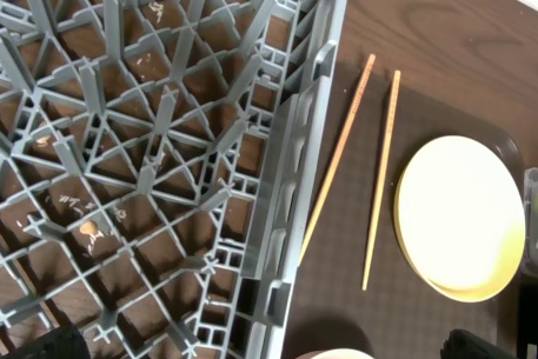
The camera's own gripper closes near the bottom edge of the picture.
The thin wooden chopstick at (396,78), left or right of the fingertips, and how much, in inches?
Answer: right by 6 inches
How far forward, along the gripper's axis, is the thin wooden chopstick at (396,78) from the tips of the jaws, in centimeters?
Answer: 37 centimeters
